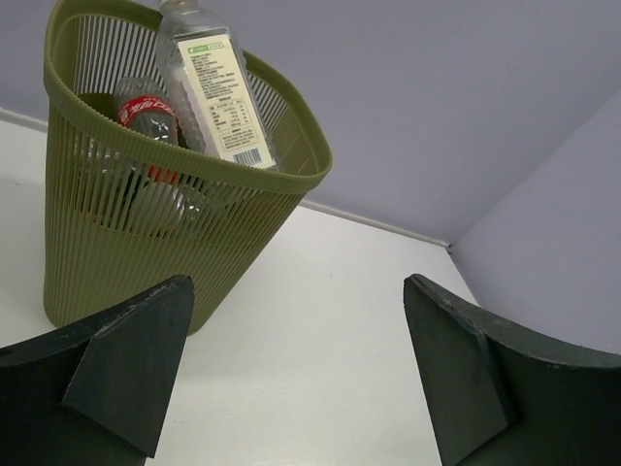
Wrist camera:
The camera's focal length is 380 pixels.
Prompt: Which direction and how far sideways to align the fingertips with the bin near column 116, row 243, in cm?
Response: It comes to 16.3 cm to the left.

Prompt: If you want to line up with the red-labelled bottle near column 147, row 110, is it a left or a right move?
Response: The answer is left.

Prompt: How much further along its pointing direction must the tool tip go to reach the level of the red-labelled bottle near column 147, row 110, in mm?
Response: That'd be 258 mm.

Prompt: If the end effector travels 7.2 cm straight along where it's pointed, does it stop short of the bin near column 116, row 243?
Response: yes

